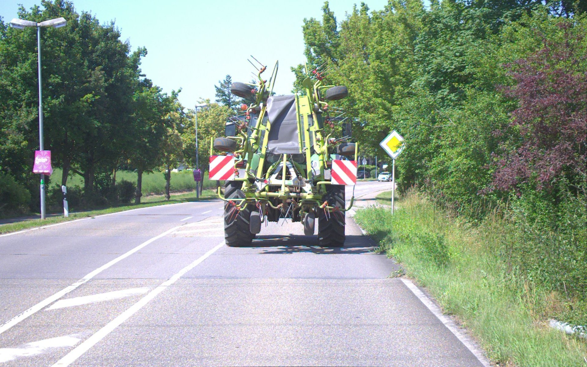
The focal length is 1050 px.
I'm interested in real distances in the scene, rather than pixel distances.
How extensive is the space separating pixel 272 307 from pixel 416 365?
348cm

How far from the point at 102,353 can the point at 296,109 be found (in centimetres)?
944

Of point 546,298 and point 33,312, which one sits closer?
point 546,298

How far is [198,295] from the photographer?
12.6 m

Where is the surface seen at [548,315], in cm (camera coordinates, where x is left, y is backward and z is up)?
(-229, -930, -119)

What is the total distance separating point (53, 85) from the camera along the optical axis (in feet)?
166

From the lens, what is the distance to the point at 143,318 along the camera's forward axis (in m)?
10.6

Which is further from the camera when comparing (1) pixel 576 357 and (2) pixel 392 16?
(2) pixel 392 16

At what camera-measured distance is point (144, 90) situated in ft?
201

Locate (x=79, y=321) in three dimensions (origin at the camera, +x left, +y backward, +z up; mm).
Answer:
(2078, -10288, -1381)

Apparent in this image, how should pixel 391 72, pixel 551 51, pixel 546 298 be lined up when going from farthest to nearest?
1. pixel 391 72
2. pixel 551 51
3. pixel 546 298

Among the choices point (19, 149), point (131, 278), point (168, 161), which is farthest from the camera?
point (168, 161)

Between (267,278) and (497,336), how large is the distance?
5.99 metres

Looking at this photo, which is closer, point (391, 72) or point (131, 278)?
point (131, 278)

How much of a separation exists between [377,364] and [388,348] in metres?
0.68

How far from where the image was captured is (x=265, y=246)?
796 inches

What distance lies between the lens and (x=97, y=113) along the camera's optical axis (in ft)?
186

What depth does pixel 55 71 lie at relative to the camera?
50.9 m

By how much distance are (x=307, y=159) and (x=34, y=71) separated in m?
32.5

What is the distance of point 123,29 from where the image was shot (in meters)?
57.2

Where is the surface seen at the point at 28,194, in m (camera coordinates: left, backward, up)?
(11.42, -45.42, -0.62)

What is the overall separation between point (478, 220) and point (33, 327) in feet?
48.2

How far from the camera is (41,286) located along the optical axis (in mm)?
13405
